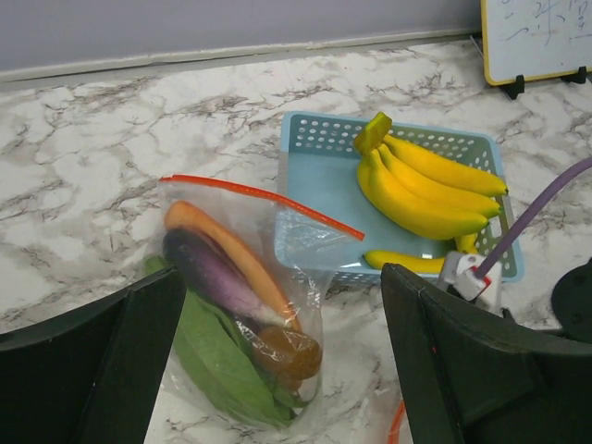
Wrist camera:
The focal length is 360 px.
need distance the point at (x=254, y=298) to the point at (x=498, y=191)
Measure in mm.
297 mm
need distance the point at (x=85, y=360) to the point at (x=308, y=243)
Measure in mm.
324 mm
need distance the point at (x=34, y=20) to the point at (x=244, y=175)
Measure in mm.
347 mm
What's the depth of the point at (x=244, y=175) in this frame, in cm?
Estimated at 51.5 cm.
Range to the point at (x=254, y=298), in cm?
About 39.4 cm.
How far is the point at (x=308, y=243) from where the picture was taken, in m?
Estimated at 0.398 m.
